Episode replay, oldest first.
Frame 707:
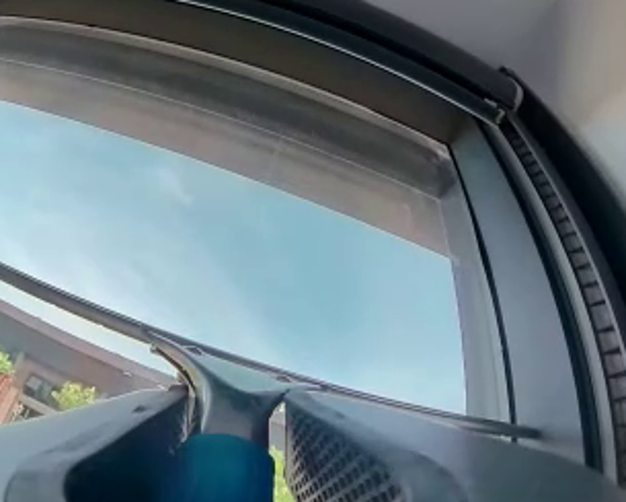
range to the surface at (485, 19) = 291 mm
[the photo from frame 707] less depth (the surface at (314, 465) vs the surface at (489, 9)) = the surface at (314, 465)
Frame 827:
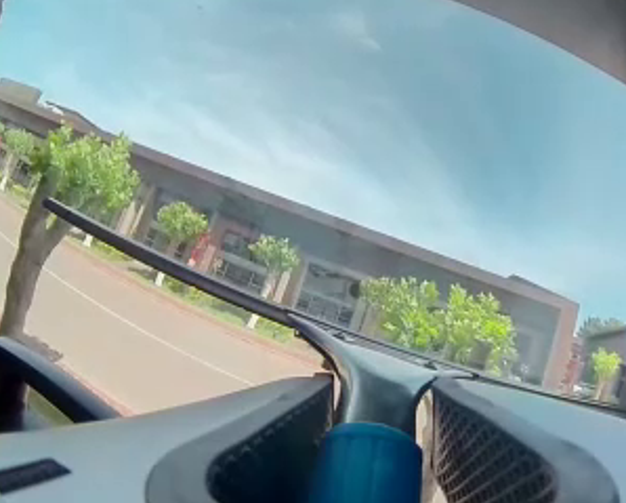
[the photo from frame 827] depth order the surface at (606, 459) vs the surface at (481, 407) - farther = the surface at (481, 407)
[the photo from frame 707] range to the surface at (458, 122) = 354 mm
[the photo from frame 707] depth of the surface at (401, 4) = 290 mm
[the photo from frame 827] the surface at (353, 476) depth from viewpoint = 75 mm
